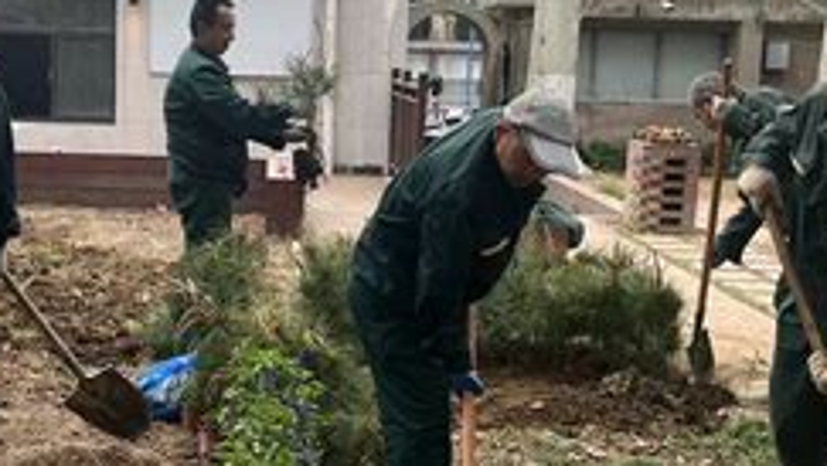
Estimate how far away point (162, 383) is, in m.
5.46
